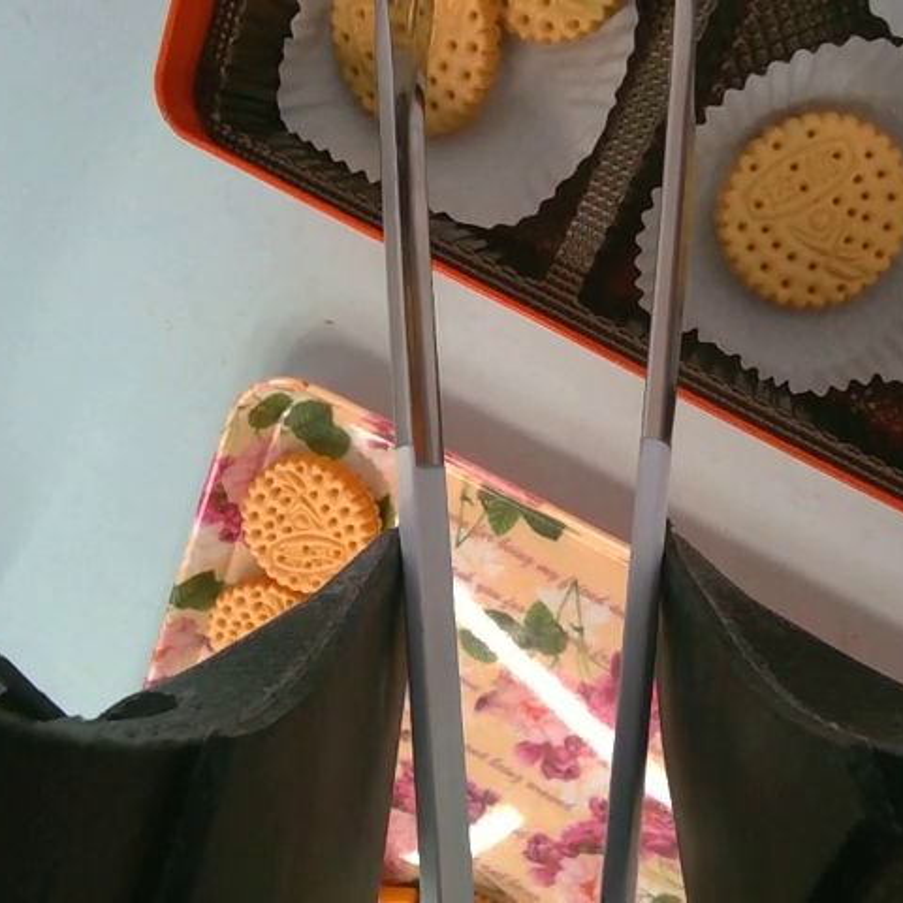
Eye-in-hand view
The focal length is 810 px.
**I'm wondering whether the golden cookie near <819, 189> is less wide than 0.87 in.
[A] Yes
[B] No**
B

